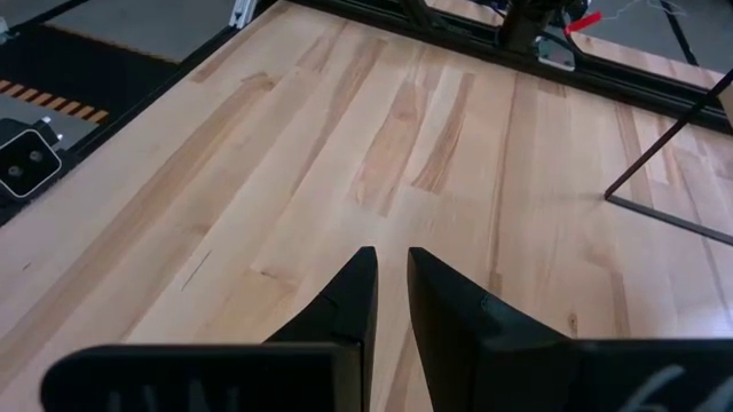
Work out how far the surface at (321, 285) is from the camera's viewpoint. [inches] 11.6 inches
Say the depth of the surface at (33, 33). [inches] 77.7 inches
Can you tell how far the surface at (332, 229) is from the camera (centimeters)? 32.8 centimeters
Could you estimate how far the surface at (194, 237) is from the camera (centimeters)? 30.5 centimeters
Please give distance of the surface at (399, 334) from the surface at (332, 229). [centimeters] 10.5 centimeters
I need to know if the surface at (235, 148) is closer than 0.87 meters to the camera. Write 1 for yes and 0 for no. 1
